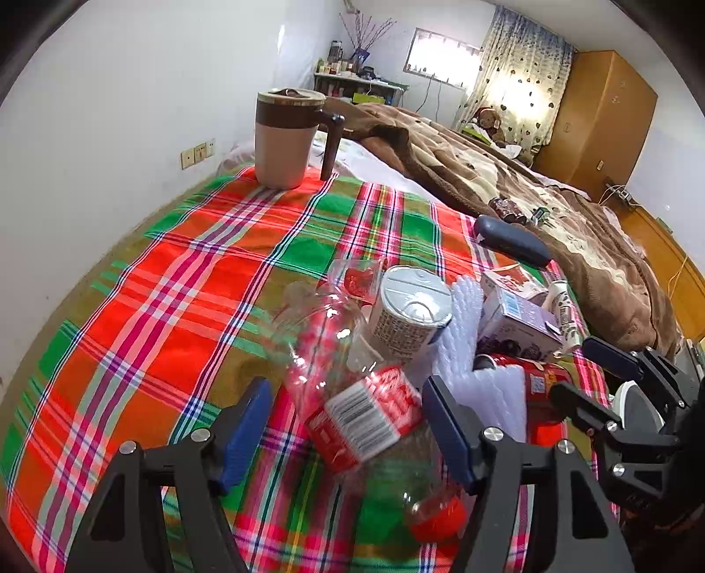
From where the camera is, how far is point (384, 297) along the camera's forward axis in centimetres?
14.9

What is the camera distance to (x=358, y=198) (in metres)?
0.346

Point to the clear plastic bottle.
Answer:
(365,419)

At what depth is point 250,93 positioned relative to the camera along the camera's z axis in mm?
1105

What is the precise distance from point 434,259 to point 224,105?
1.424m

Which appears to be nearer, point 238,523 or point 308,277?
point 238,523

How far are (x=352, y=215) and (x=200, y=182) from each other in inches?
49.56

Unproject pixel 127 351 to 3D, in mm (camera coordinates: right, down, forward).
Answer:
(-163, 31, 147)

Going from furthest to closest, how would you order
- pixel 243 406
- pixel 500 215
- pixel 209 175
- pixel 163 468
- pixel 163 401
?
pixel 209 175, pixel 500 215, pixel 163 401, pixel 243 406, pixel 163 468

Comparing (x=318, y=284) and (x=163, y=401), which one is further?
(x=318, y=284)

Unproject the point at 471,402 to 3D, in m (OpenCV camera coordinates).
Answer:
(0.062, 0.047, 0.124)

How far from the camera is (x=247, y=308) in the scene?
195 mm

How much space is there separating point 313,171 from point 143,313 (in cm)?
32.9

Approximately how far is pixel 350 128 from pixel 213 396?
2.711 ft

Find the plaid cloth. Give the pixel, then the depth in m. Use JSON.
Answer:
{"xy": [177, 286], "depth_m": 0.195}

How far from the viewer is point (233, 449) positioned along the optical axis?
0.229ft

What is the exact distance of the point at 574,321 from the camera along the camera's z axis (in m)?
0.195

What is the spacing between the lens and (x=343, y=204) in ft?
1.072

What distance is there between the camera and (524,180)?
1.119 meters
